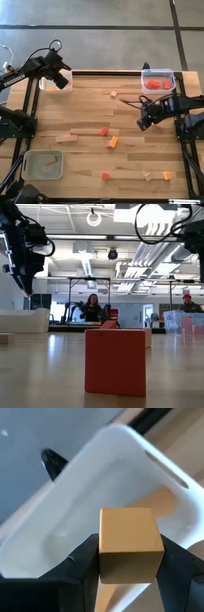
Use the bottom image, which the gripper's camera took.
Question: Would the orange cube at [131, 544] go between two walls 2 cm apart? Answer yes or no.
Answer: no

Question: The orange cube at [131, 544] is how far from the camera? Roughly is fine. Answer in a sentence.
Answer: Its depth is about 9 cm.

